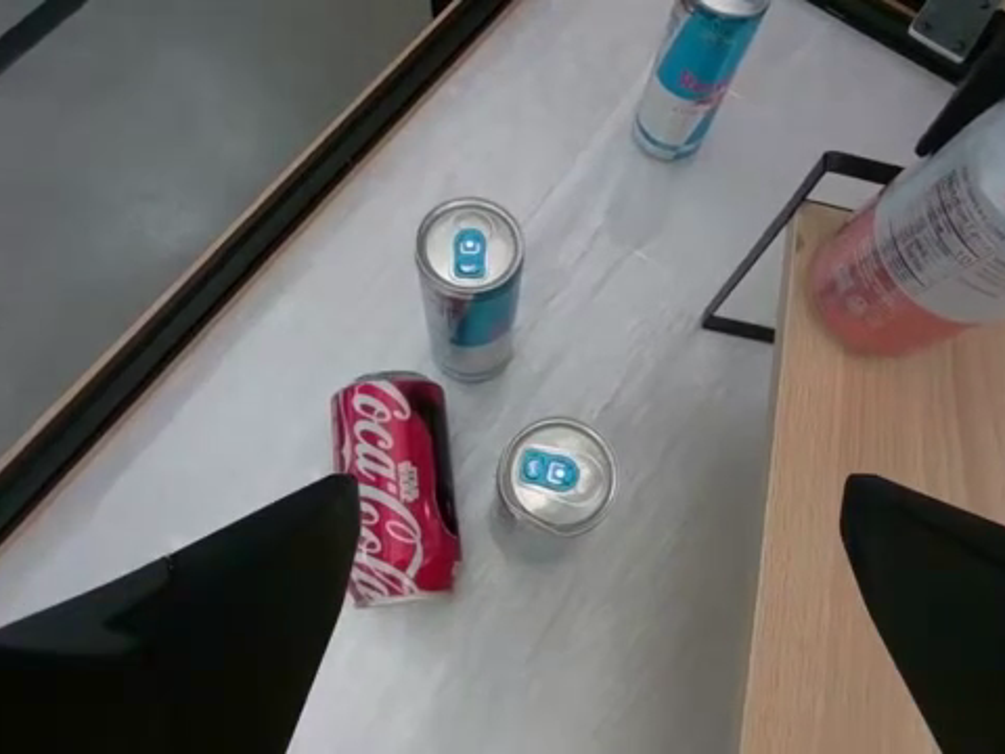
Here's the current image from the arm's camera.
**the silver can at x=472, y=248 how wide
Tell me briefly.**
5 cm

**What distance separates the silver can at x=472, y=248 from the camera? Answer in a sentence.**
It's 32 cm away.

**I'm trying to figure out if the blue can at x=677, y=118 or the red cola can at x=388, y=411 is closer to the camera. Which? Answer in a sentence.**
The red cola can sits closer.

